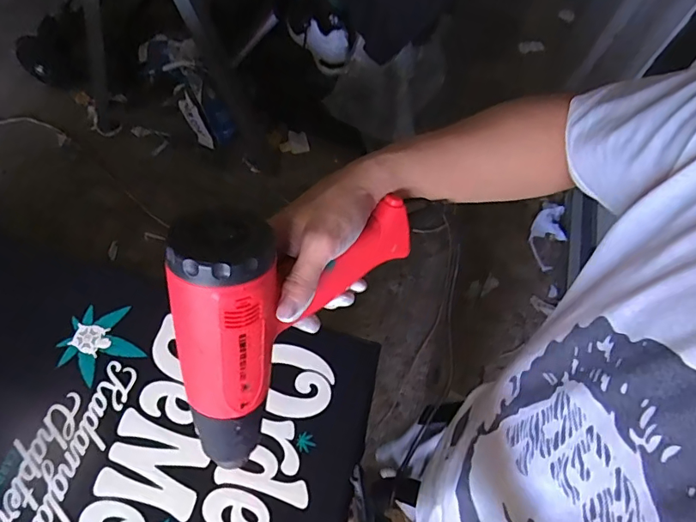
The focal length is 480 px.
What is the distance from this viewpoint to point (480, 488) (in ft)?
1.378

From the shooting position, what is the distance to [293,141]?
5.511ft

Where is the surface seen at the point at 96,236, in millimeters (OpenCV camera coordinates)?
(-816, -80, 1503)

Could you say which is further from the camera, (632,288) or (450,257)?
(450,257)

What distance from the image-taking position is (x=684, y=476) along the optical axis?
0.757ft

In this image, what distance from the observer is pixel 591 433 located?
28.9 cm

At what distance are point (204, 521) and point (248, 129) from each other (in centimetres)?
125.4

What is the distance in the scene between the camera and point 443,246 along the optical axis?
157.5cm

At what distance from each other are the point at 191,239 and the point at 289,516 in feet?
1.098

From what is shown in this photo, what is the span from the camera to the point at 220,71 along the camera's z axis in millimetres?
1312

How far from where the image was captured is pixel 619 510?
0.269 metres

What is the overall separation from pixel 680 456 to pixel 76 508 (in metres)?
0.511

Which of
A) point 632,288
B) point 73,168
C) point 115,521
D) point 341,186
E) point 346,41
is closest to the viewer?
point 632,288

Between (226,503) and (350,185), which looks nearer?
(350,185)

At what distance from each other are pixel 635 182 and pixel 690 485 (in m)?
0.181

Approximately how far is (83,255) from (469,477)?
1446 mm

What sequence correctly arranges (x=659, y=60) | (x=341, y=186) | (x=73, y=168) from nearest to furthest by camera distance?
(x=341, y=186)
(x=659, y=60)
(x=73, y=168)

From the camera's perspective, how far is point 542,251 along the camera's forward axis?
5.666 ft

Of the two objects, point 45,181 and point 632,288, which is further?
point 45,181

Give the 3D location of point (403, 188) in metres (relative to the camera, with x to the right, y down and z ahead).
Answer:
(0.043, -0.058, 0.381)

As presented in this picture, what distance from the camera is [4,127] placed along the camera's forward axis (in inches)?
64.27

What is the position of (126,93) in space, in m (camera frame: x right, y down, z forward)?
(-0.758, -0.574, 1.591)

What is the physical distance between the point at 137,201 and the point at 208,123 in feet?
1.147
